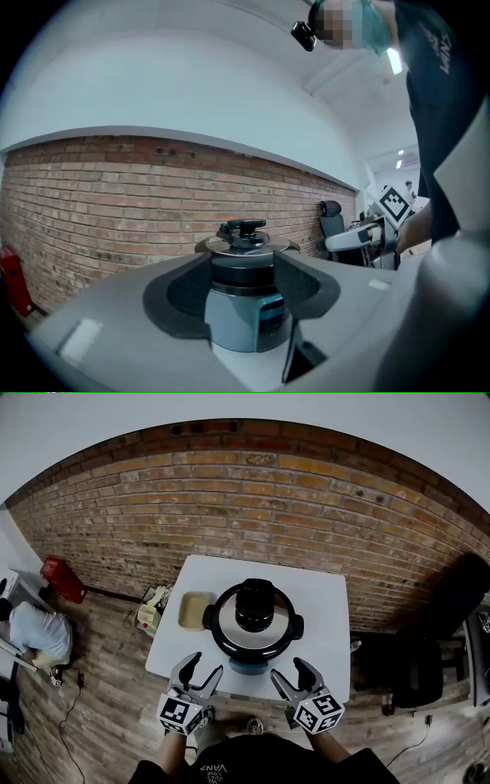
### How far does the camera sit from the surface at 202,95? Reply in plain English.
The distance from the camera to the surface at 202,95 comes out to 0.539 meters.

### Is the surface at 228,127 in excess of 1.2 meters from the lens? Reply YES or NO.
NO

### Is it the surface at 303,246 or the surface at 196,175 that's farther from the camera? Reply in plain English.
Of the surface at 303,246 and the surface at 196,175, the more distant from the viewpoint is the surface at 303,246.

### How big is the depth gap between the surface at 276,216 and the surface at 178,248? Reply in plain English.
The camera's distance to the surface at 276,216 is greater than its distance to the surface at 178,248 by 0.317 meters.

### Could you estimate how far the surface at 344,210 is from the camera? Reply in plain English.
Measured from the camera, the surface at 344,210 is 1.537 meters away.

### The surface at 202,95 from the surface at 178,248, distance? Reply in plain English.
The surface at 178,248 lies at a distance from the surface at 202,95 of about 0.874 meters.

